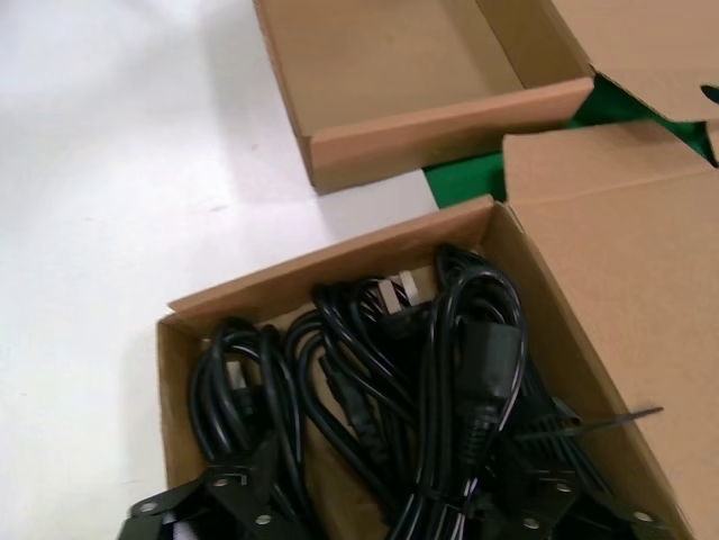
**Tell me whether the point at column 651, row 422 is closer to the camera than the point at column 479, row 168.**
Yes

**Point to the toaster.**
No toaster in view

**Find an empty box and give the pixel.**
column 449, row 117

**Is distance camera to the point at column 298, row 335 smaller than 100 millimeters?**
No

